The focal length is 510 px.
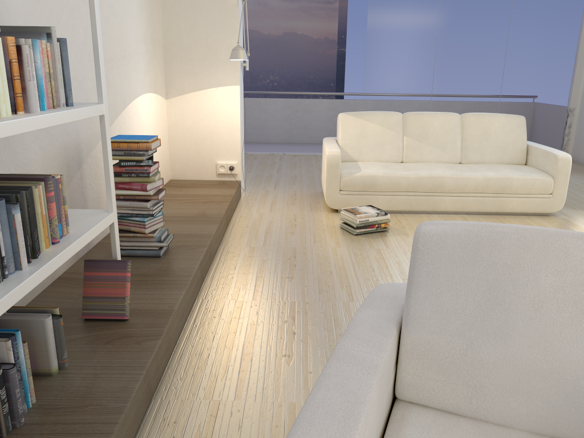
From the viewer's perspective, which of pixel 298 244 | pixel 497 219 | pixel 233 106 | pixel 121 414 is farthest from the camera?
pixel 233 106

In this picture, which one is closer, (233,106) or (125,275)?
(125,275)

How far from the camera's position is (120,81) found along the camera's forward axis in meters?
3.58

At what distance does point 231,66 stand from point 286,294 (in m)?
2.70

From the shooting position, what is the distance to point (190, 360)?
2236 mm

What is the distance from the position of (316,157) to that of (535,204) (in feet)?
11.7

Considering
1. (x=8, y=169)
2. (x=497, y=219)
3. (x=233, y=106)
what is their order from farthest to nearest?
(x=233, y=106)
(x=497, y=219)
(x=8, y=169)

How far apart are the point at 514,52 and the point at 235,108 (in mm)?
4547

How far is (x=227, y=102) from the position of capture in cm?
487

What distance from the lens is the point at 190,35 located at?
4.70m

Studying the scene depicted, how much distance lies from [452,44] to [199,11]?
4046mm

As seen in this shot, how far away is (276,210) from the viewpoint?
4.63 m

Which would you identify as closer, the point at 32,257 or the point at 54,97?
the point at 32,257

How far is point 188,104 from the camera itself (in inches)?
192

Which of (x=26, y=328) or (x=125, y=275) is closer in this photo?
(x=26, y=328)

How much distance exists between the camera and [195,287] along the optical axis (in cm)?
280

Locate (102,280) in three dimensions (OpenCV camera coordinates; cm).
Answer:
(-83, 27, 223)

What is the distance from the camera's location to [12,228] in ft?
5.02

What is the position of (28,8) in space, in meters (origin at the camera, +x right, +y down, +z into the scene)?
(-1.22, -0.98, 2.35)

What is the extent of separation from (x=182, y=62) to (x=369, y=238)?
2463mm

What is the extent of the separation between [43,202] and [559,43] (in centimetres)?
752

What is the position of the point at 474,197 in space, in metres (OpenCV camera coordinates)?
(1.64, -0.19, 4.53)

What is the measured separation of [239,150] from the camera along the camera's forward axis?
5.00 meters
